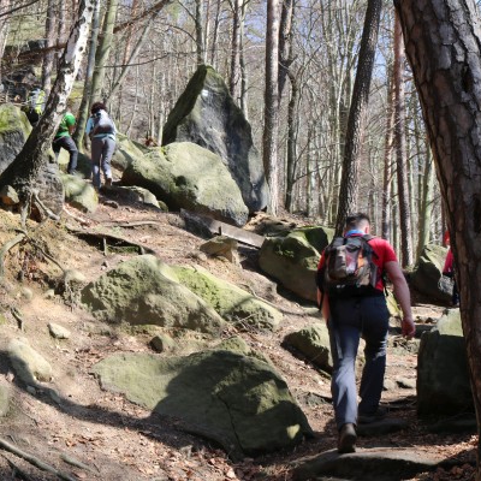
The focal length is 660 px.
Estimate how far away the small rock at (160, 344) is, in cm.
800.0
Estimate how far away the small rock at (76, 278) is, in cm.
852.3
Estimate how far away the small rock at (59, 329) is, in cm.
761.1
